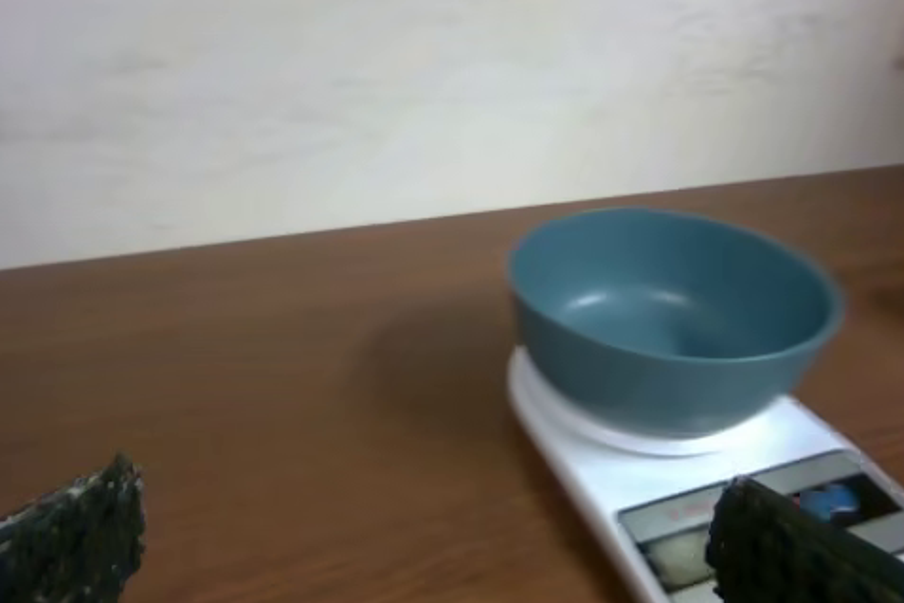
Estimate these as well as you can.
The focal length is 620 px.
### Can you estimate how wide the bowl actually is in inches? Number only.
5.4

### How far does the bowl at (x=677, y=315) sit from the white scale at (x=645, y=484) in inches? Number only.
5.3

